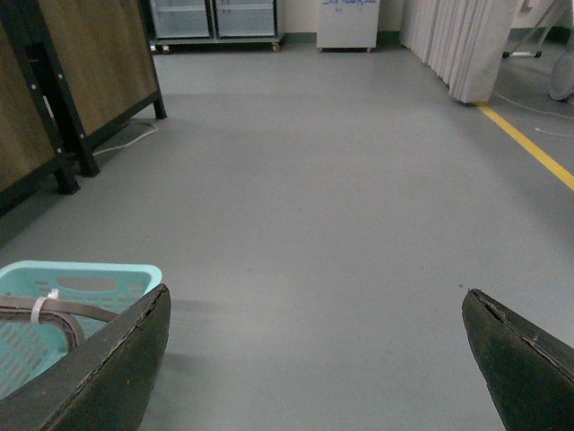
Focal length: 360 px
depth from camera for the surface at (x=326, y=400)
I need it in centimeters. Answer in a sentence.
The depth is 62.0 cm.
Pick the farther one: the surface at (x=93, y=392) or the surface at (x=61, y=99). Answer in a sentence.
The surface at (x=61, y=99), it's more distant.
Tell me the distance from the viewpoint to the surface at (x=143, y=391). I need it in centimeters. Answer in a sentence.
That's 8.5 cm.
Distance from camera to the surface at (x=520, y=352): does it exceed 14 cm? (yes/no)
no
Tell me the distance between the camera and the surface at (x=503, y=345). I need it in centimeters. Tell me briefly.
8.2 cm.
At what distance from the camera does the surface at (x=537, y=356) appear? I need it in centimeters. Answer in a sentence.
The camera is 7.3 cm from the surface at (x=537, y=356).
